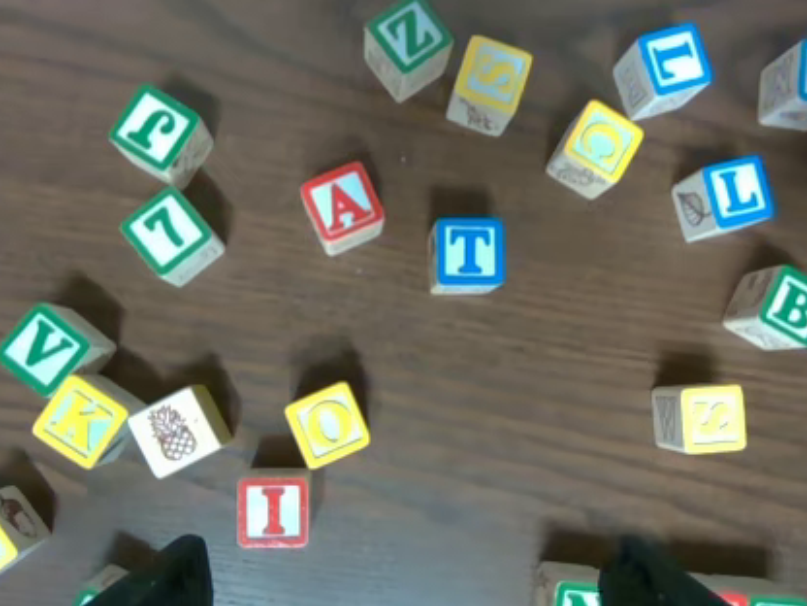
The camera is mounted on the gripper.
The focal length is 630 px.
Suppose this photo were printed on window glass so it reads correctly from indoors. Seen from indoors, is the yellow-faced cube at pixel x=326, y=416 to the left or right of the yellow block at pixel x=495, y=70?
=> Left.
With a gradient filter shading the lower part of the frame, which of the yellow-faced cube at pixel x=326, y=416 or the yellow block at pixel x=495, y=70 receives heavier shading?
=> The yellow-faced cube.
Reading the picture upward from its lower edge, which comes last, the yellow-faced cube at pixel x=326, y=416 or the yellow block at pixel x=495, y=70?
=> The yellow block.
Told to pick the object farther right in the photo, which should the robot choose: the yellow block at pixel x=495, y=70 or the yellow-faced cube at pixel x=326, y=416?
=> The yellow block.
